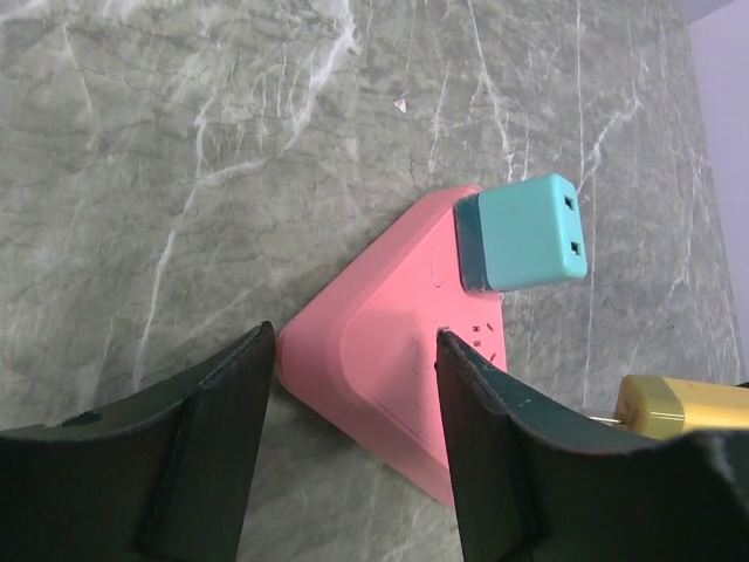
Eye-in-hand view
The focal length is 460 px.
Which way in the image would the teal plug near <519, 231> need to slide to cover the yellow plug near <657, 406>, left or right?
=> right
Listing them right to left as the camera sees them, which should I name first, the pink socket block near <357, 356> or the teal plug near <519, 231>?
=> the teal plug
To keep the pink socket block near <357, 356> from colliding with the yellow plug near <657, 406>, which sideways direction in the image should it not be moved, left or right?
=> right
